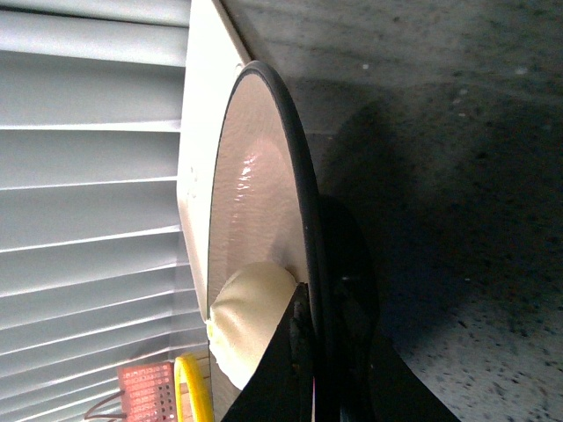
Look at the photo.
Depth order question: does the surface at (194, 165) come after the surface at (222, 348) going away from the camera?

yes

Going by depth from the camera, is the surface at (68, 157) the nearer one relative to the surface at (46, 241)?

yes

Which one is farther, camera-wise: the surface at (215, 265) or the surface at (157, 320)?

surface at (157, 320)

